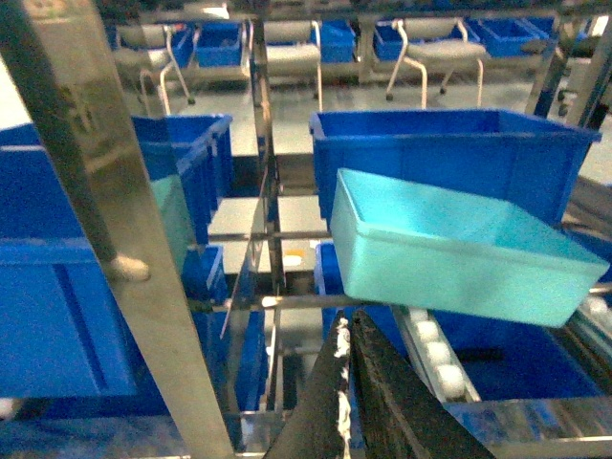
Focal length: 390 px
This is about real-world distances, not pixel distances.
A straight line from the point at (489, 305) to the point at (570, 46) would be 70 centimeters long.
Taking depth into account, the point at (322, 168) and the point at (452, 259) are 30 centimeters apart.
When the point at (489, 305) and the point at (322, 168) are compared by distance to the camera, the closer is the point at (489, 305).
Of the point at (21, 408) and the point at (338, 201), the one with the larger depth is the point at (338, 201).
